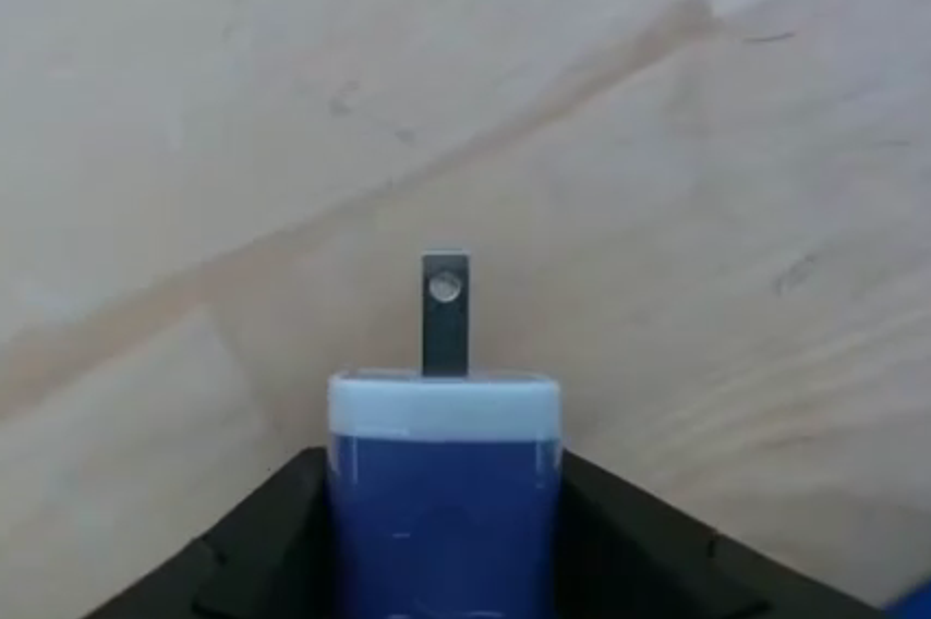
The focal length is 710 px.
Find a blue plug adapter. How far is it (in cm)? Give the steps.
Pixel: (439, 519)
Edge pixels: (332, 460), (559, 460)
Size in the image = 559 - 332 = 227 px
True size ≈ 2.7 cm
Distance from the camera = focal length × true size / size in the image = 710 × 2.7 / 227 = 8.4 cm
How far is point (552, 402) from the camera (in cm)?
8.3
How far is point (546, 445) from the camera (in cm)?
8.3
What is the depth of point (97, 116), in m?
0.113
